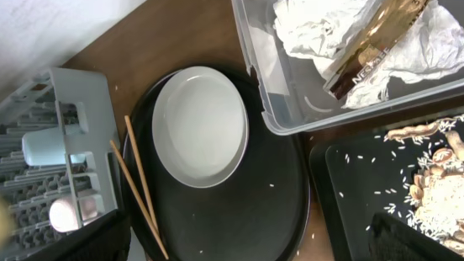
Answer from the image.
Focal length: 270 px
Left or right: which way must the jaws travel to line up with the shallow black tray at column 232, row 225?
left
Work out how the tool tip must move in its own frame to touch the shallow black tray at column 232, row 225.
26 mm left, 241 mm down and 244 mm forward
